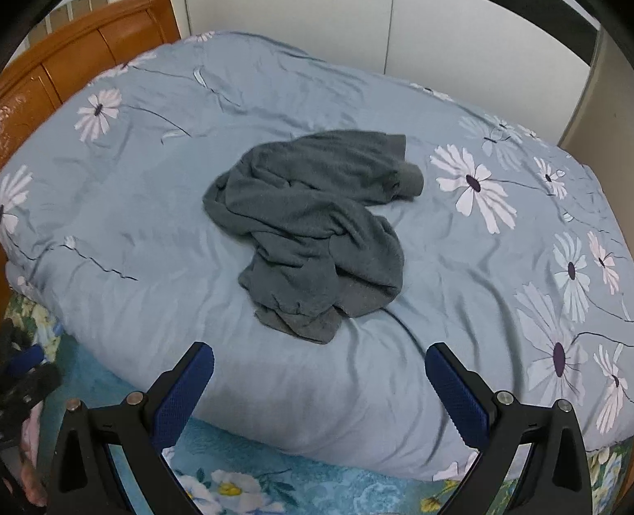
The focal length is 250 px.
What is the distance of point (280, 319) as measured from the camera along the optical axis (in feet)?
0.840

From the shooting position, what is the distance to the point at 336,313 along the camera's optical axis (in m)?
0.258

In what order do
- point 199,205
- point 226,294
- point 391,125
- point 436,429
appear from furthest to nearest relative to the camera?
point 391,125 → point 199,205 → point 226,294 → point 436,429

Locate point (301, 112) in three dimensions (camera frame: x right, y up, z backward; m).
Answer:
(-0.036, 0.337, -0.509)

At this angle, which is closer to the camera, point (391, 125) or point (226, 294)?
point (226, 294)

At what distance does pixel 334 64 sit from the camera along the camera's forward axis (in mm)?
681

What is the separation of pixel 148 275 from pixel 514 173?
72.6 cm

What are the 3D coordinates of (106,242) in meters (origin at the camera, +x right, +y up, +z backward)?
(-0.352, 0.031, -0.310)

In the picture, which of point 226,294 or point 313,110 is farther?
point 313,110

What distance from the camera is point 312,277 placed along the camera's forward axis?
0.900ft

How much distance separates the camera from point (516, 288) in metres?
0.258

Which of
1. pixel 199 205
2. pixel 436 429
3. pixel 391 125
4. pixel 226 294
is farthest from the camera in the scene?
pixel 391 125

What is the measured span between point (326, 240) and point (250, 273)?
0.323 ft

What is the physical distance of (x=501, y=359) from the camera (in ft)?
0.695

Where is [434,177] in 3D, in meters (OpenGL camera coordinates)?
(0.208, 0.145, -0.394)

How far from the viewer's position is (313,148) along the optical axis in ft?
1.291

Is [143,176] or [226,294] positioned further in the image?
[143,176]

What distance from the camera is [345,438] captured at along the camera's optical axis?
19.1 cm

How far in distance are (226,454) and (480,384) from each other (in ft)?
0.894

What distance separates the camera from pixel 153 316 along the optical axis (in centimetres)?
25.8

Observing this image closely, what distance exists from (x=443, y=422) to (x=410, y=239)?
0.228 m

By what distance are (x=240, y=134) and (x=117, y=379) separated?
1.660 ft

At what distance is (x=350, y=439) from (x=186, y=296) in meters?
0.243
